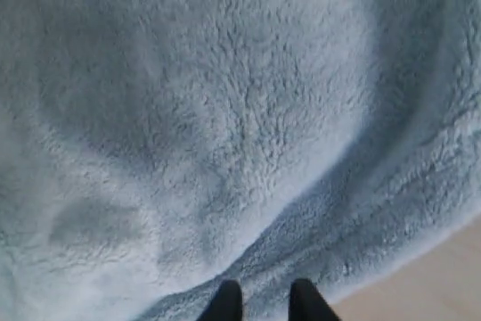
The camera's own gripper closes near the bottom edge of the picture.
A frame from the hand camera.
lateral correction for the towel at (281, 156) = 0.007 m right
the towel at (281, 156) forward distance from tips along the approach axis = 0.058 m
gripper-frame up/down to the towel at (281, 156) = 0.028 m up
